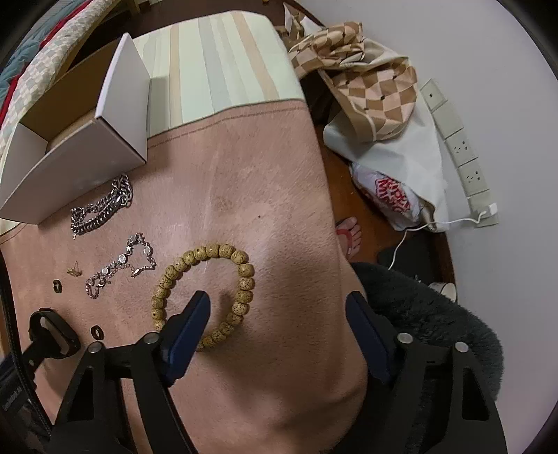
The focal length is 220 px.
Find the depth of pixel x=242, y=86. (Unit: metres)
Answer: 0.157m.
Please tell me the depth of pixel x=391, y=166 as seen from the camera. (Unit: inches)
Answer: 18.4in.
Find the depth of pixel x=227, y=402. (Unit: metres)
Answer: 0.128m.
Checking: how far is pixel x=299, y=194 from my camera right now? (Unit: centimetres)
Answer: 15.2cm.
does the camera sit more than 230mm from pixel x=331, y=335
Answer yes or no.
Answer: No.
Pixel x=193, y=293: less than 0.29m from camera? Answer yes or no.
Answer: Yes.
